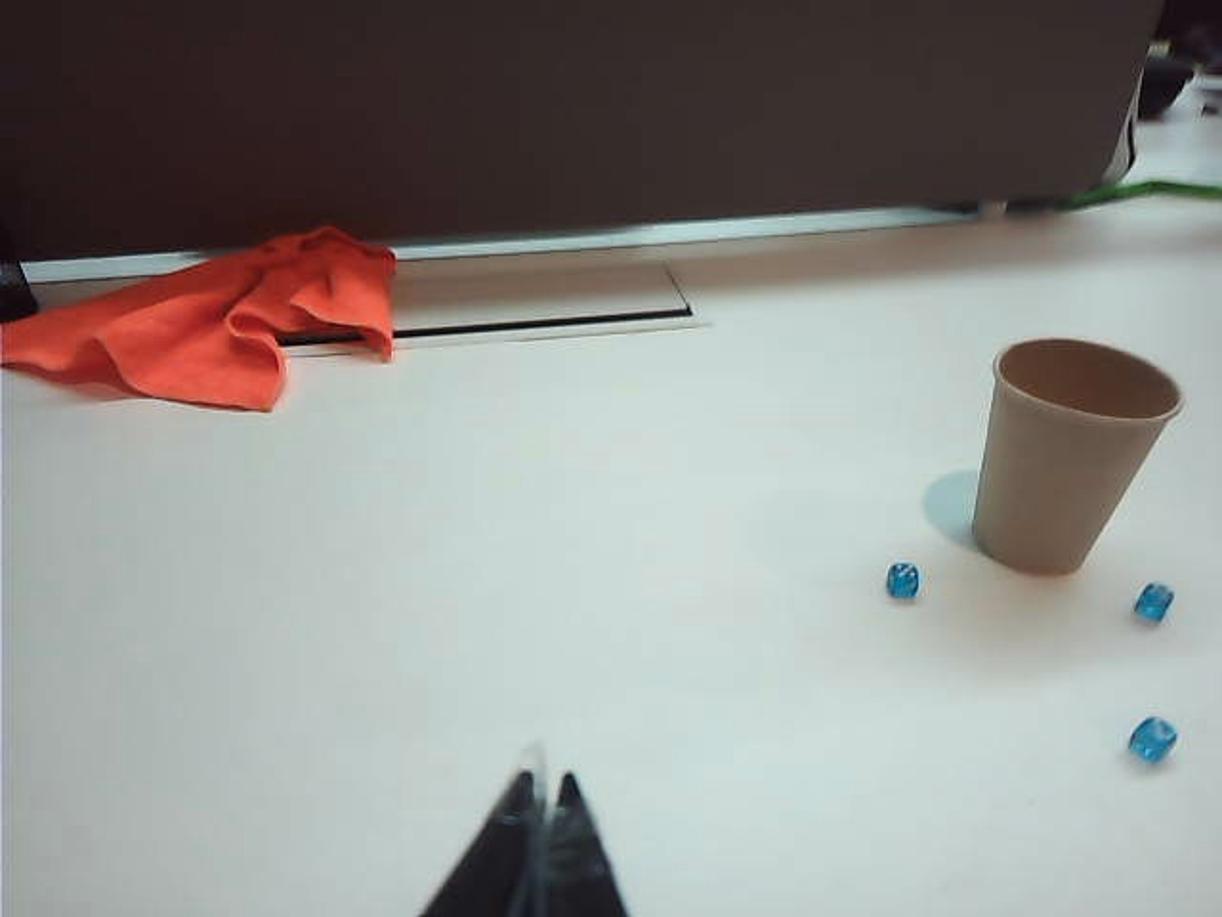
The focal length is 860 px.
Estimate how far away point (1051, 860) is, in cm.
29.7
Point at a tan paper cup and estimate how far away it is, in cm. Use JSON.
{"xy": [1033, 505], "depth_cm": 39.1}
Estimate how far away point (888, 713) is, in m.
0.347
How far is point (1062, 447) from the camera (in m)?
0.367
